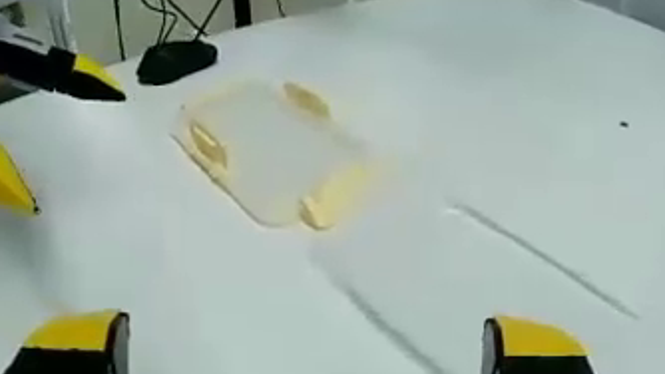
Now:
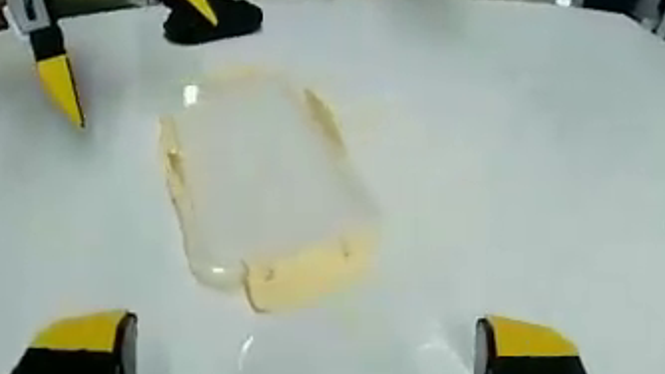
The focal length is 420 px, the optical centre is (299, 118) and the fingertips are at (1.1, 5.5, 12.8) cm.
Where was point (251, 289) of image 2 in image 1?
[312, 214]
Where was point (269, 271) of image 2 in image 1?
[316, 198]
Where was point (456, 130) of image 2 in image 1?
[404, 88]
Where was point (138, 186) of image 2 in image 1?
[179, 182]
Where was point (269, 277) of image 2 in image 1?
[317, 202]
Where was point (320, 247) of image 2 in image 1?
[341, 178]
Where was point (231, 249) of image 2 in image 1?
[279, 197]
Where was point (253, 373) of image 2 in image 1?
[334, 263]
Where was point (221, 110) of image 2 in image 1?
[225, 114]
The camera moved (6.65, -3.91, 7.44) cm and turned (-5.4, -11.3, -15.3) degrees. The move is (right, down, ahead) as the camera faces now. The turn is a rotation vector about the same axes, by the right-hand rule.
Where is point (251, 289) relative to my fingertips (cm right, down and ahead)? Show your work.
In image 1: (312, 214)
Lens distortion: small
Corrected for the turn = (312, 214) rotated by (5.4, 11.3, 15.3) degrees = (374, 186)
Shift in x = 374 - 251 = 123 px
Pixels from centre = 374 - 299 = 75 px
Depth = (focal length * move right - pixels from centre * move ahead) / shift = (420 * 6.65 - 75 * 7.44) / 123 = (2793 - 558) / 123 = 2235 / 123 = 18.2 cm
Right of the camera ≈ -2.2 cm
Down from the camera ≈ 7.9 cm
Offset = (right, down, depth) - fingertips = (-2.2, 7.9, 18.2) - (1.1, 5.5, 12.8) = (-3.3, 2.4, 5.4) cm
Is that point where the fingertips would close? no
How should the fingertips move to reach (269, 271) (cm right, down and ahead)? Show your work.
In image 1: (316, 198)
Lens distortion: small
Corrected for the turn = (316, 198) rotated by (5.4, 11.3, 15.3) degrees = (382, 172)
Shift in x = 382 - 269 = 113 px
Pixels from centre = 382 - 299 = 83 px
Depth = (focal length * move right - pixels from centre * move ahead) / shift = (420 * 6.65 - 83 * 7.44) / 113 = (2793 - 617.52) / 113 = 2175.48 / 113 = 19.3 cm
Right of the camera ≈ -1.4 cm
Down from the camera ≈ 7.4 cm
Offset = (right, down, depth) - fingertips = (-1.4, 7.4, 19.3) - (1.1, 5.5, 12.8) = (-2.5, 1.9, 6.5) cm
Is that point where the fingertips would close? no
